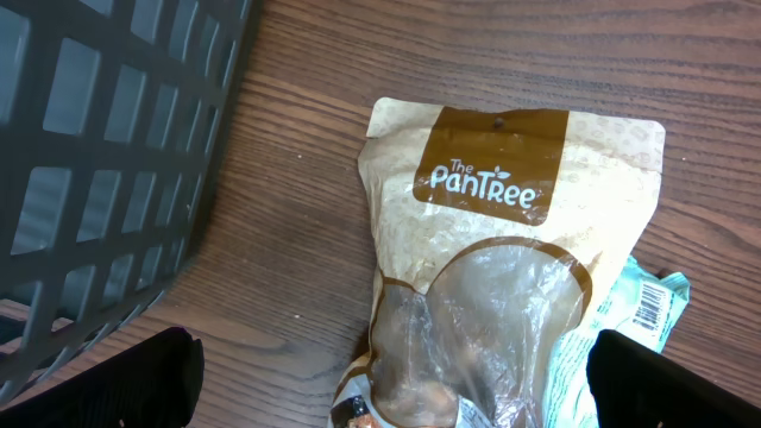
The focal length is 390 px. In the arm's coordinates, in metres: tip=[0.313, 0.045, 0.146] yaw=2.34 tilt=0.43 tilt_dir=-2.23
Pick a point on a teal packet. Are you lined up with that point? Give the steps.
Teal packet: at (640, 309)
Spot straight below the gripper: (393, 272)
Offset right in the picture ≈ 0.138 m
Offset up in the picture ≈ -0.022 m
Picture right, in the arm's axes = (cos(yaw), sin(yaw)) = (cos(2.34), sin(2.34)) = (-0.696, 0.718)
Picture up, in the arm's axes = (-sin(yaw), cos(yaw)) = (-0.718, -0.696)
Move = offset right × picture right + offset up × picture up = 0.138 × (-0.696, 0.718) + (-0.022) × (-0.718, -0.696) = (-0.080, 0.114) m
Target = tip + move = (0.313, 0.045) + (-0.080, 0.114) = (0.233, 0.159) m
Distance to move = √((-0.080)² + 0.114²) = 0.139 m
Lined up (within 0.02 m)? 0.139 ≥ 0.02, so no
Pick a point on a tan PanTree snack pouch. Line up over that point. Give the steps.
Tan PanTree snack pouch: at (514, 192)
Spot straight below the gripper: (393, 272)
Offset right in the picture ≈ 0.061 m
Offset up in the picture ≈ 0.043 m
Picture right, in the arm's axes = (cos(yaw), sin(yaw)) = (cos(2.34), sin(2.34)) = (-0.696, 0.718)
Picture up, in the arm's axes = (-sin(yaw), cos(yaw)) = (-0.718, -0.696)
Move = offset right × picture right + offset up × picture up = 0.061 × (-0.696, 0.718) + 0.043 × (-0.718, -0.696) = (-0.073, 0.014) m
Target = tip + move = (0.313, 0.045) + (-0.073, 0.014) = (0.240, 0.059) m
Distance to move = √((-0.073)² + 0.014²) = 0.074 m
Already lined up (within 0.02 m)? 0.074 ≥ 0.02, so no
